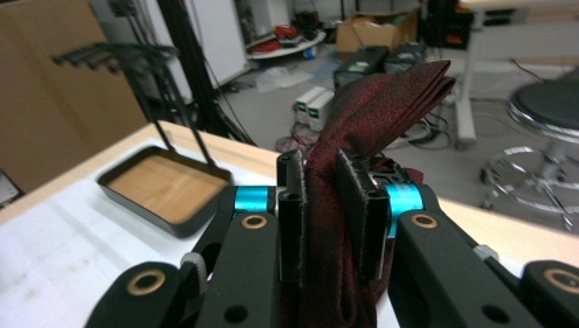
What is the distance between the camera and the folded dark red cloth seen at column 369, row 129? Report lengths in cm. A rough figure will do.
12 cm

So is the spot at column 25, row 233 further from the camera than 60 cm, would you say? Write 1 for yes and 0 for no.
0

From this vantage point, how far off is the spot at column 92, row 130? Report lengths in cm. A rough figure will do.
173 cm

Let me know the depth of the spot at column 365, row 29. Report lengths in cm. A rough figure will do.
236 cm

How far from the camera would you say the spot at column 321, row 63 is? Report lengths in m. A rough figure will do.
2.76 m

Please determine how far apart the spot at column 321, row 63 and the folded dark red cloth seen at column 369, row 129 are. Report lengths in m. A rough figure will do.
2.81 m

